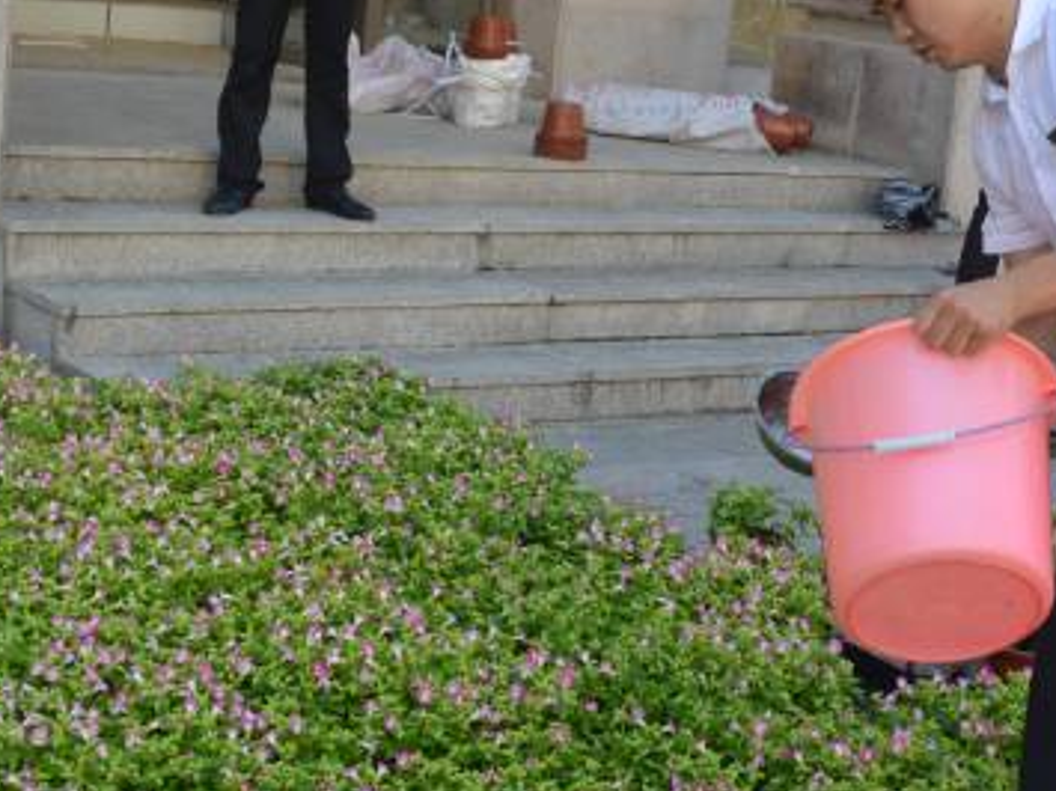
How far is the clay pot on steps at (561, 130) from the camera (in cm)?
1034.4
